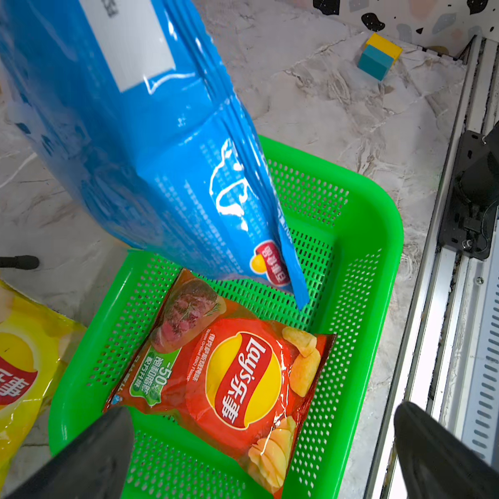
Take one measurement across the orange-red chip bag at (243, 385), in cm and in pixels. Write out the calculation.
Real size ≈ 17.9 cm
Opposite edges: (149, 336), (305, 417)
Size in pixels = √((305 − 149)² + (417 − 336)²) = 176 px
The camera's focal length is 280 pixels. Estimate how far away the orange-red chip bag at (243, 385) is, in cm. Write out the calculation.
Depth = focal length × real size ÷ size in pixels = 280 × 17.9 ÷ 176 = 28.5 cm
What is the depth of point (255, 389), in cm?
27.3
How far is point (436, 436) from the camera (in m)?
0.074
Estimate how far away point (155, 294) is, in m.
0.325
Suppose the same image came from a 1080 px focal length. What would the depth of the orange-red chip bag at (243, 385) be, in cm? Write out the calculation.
Depth = focal length × real size ÷ size in pixels = 1080 × 17.9 ÷ 176 = 109.8 cm
